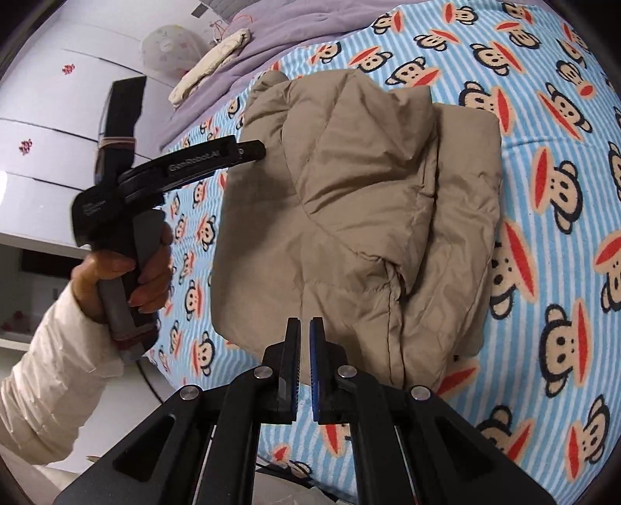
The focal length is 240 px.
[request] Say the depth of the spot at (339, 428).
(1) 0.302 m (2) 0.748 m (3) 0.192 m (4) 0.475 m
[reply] 3
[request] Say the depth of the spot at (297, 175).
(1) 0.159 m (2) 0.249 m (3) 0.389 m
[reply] 1
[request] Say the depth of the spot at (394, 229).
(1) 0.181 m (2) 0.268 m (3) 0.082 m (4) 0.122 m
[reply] 4
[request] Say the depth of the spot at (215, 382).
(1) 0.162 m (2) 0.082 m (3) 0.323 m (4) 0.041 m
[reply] 3
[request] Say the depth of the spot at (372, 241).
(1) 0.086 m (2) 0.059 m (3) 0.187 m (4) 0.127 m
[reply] 4
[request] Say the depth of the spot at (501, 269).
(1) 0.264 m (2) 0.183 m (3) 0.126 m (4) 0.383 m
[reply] 3
